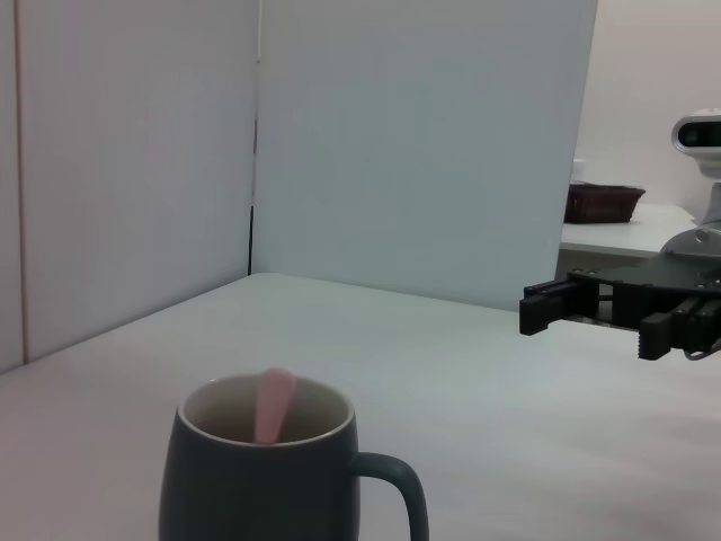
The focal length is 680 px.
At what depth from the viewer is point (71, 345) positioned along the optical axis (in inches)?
24.42

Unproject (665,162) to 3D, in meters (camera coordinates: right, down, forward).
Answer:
(0.922, -0.327, 2.047)

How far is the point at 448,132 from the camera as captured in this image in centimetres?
83.4

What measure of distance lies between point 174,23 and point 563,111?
1.434 ft

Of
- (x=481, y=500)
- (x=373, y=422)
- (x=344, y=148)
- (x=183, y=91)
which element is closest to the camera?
(x=481, y=500)

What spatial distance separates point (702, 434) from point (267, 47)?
0.663 metres

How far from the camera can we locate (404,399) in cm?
54.9

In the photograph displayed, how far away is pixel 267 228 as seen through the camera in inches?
36.90

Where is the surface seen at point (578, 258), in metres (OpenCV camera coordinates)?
(0.506, -0.033, 1.548)

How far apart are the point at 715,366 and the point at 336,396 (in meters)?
0.516

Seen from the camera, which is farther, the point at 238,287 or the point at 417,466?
the point at 238,287

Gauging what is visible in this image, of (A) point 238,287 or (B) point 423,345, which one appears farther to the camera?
(A) point 238,287

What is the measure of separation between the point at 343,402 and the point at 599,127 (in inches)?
77.51

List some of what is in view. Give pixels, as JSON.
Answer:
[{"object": "spoon handle", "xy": [273, 404]}]

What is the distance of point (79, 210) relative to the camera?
1.984 feet

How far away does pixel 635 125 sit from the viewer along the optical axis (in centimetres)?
204.1

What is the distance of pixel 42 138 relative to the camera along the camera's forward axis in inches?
21.81

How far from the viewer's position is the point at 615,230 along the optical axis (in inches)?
65.47
